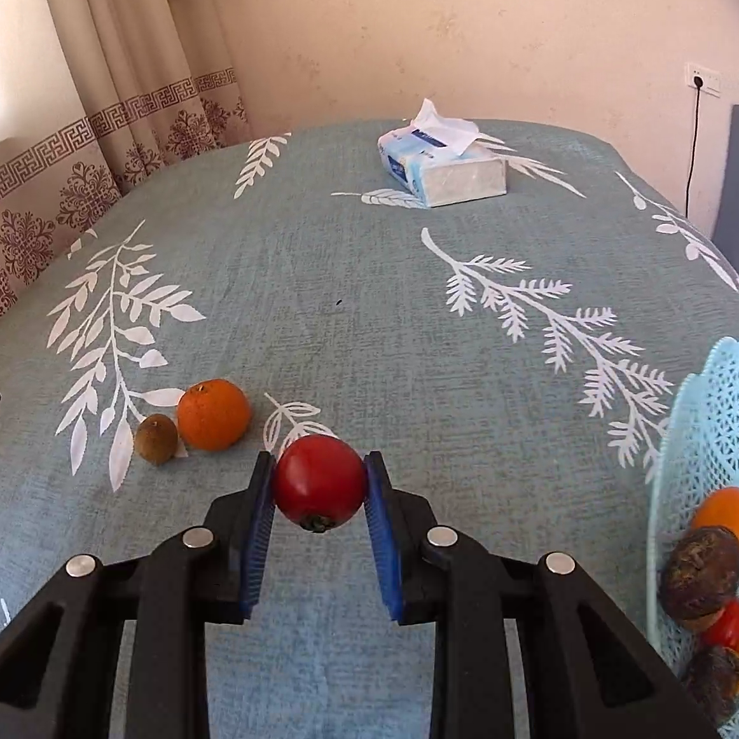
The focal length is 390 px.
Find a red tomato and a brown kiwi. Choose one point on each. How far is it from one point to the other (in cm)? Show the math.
Red tomato: pixel (319, 481), depth ≈ 10.7 cm
Brown kiwi: pixel (156, 438), depth ≈ 20.0 cm
Offset across the image ≈ 8.9 cm
Depth offset = 20.0 − 10.7 = 9.3 cm
Distance = √(offset across the image² + depth offset²) = √(8.9² + 9.3²) = 12.9 cm
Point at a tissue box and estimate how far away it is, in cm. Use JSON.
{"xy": [442, 169], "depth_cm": 30.7}
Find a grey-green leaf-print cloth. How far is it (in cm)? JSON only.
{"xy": [353, 306], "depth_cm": 26.5}
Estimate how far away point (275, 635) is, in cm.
13.4
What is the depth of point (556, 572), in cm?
5.8
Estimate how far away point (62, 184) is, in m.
0.497
